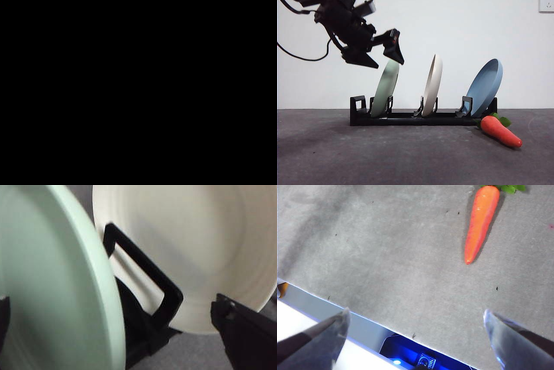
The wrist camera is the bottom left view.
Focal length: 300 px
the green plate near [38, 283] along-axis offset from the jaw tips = 7.1 cm
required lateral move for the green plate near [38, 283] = left
